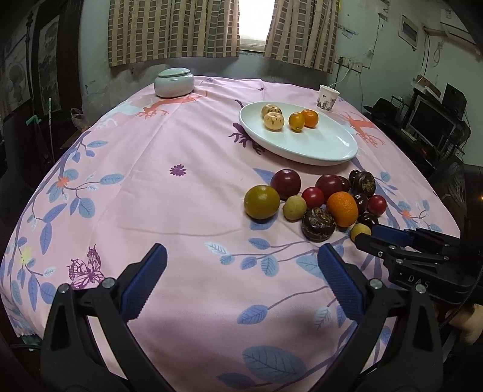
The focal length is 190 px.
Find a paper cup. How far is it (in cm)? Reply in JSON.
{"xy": [327, 96], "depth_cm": 49.2}
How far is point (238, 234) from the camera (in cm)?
19.2
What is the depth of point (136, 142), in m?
0.304
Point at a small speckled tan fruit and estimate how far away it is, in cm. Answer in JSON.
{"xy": [274, 121], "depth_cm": 34.5}
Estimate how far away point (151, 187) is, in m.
0.230
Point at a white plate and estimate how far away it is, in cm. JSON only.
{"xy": [326, 144], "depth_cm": 35.5}
